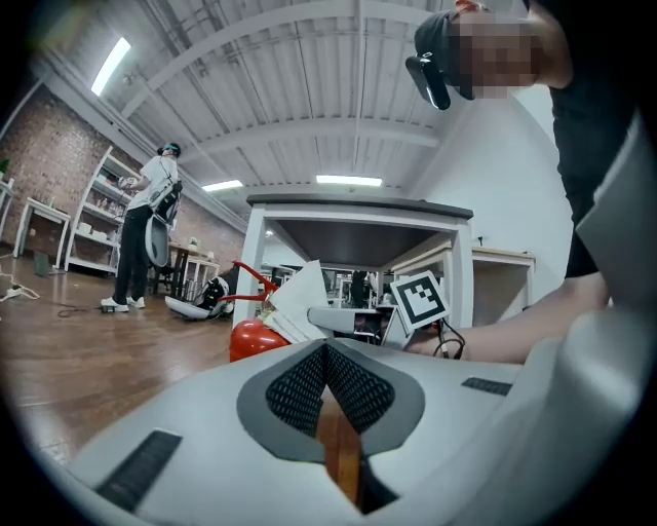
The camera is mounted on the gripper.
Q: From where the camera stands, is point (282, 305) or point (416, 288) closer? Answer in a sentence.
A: Point (416, 288) sits closer.
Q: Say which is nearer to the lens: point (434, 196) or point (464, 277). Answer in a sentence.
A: Point (464, 277) is closer to the camera.
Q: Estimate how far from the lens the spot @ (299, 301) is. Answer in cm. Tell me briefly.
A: Estimated at 23.0 centimetres.
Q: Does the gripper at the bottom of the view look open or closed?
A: Can't tell for sure
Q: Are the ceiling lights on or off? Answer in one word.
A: On
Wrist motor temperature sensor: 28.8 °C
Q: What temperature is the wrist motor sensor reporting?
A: 28.8 °C
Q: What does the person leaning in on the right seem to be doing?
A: Reaching toward the gripper device
